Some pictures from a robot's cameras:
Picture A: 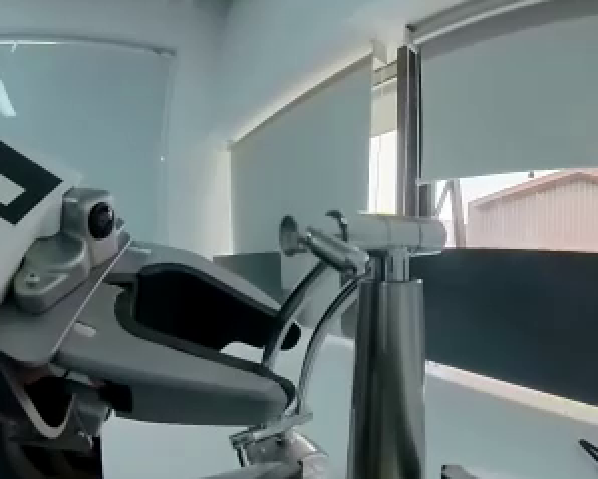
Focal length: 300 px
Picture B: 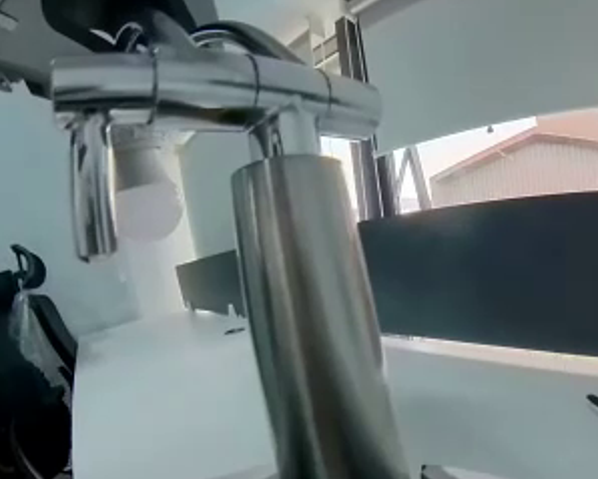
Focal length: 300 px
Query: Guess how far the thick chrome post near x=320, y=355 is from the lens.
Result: 6.7 cm from the camera.
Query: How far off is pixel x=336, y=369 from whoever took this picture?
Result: Roughly 6.6 cm.
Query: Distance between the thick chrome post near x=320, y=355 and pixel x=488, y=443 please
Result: It's about 28.4 cm.
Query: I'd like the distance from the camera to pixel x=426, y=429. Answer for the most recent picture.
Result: Pixel x=426, y=429 sits about 26.4 cm away.
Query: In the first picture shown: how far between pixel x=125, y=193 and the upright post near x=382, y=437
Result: Looks like 204.6 cm.
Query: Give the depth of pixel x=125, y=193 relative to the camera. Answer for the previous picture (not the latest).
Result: 180.2 cm or so.
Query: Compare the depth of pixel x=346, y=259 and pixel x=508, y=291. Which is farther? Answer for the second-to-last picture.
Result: Pixel x=508, y=291 is farther.
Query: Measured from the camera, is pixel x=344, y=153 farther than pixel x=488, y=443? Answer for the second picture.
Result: Yes
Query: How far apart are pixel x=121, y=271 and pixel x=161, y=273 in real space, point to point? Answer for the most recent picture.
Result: Approximately 23.3 cm.
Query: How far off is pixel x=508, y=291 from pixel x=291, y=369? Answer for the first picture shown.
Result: About 45.5 cm, straight-line.
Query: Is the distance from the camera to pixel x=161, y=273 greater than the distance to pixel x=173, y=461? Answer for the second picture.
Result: Yes
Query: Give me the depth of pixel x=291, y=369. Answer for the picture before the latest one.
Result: 60.4 cm or so.
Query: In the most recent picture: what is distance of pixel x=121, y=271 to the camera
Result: Its depth is about 174.0 cm.
